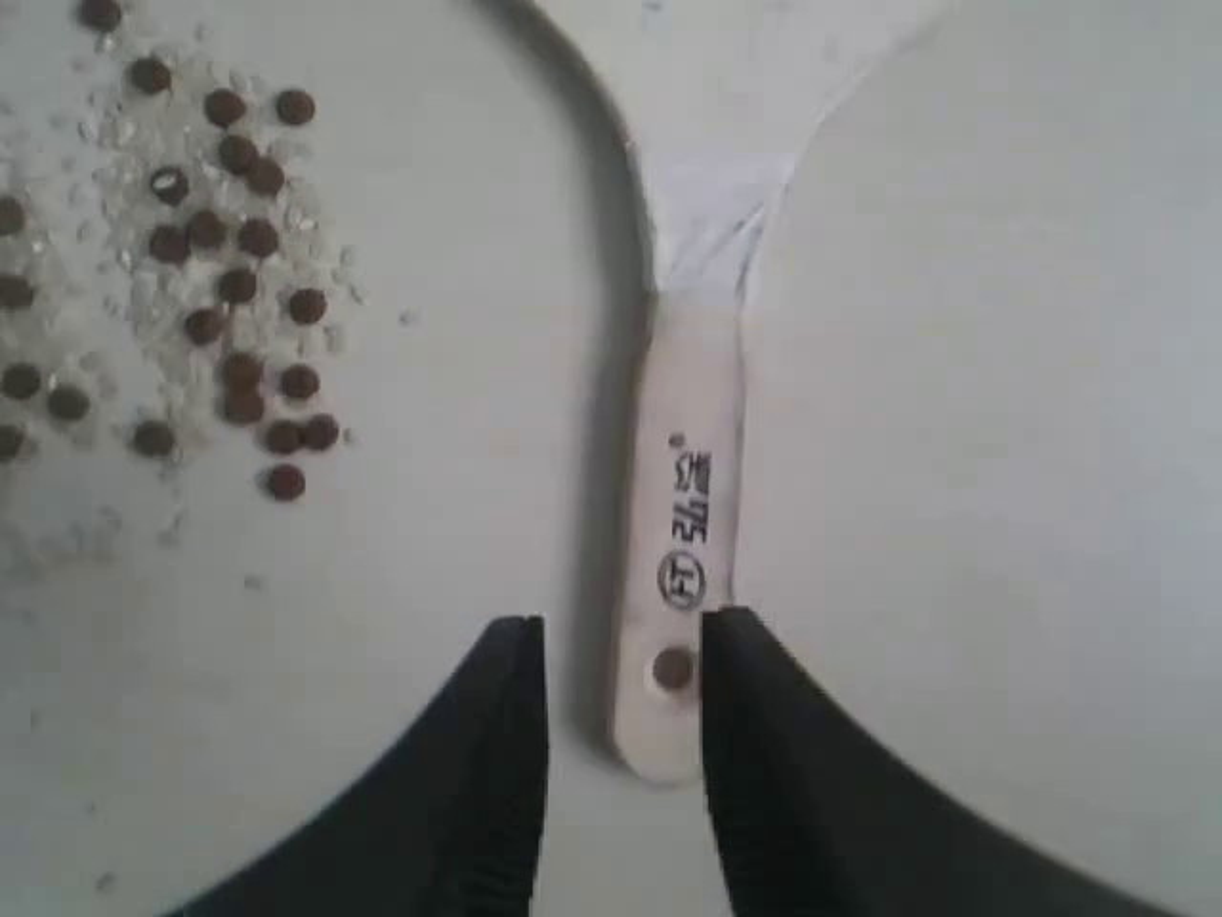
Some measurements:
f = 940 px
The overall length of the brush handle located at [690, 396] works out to 4 inches.
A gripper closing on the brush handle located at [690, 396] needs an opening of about 1 inch.
